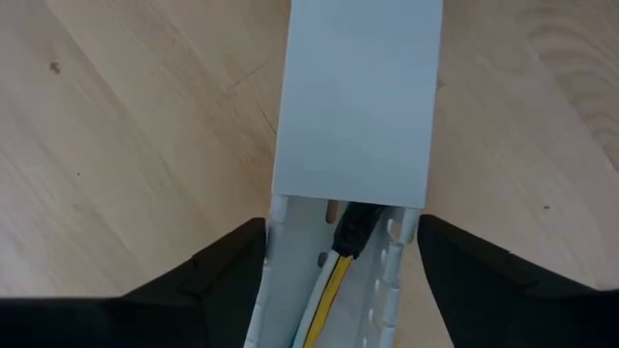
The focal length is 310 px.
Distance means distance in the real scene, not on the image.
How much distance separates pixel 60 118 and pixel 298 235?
0.129m

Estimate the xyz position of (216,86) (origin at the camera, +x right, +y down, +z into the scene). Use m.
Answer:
(-0.045, -0.042, 0.146)

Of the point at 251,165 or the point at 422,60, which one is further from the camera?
the point at 251,165

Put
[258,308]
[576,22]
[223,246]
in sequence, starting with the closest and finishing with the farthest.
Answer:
1. [223,246]
2. [258,308]
3. [576,22]

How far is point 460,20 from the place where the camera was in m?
0.142

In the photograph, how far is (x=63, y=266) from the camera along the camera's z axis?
15.5 centimetres

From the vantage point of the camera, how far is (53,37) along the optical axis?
145 millimetres

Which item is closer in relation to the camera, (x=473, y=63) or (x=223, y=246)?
(x=223, y=246)

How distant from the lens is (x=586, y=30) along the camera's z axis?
13.7cm

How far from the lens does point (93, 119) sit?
14.8 centimetres

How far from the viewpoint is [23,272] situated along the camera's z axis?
0.509 feet

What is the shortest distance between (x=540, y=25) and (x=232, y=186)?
15.7 cm

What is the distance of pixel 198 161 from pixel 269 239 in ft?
0.224

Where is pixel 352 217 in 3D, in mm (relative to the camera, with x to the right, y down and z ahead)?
(15, 15, 115)

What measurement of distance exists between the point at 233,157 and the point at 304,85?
6.9 centimetres

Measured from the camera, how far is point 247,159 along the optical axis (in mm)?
148

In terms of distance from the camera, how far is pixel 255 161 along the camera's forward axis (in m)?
0.148
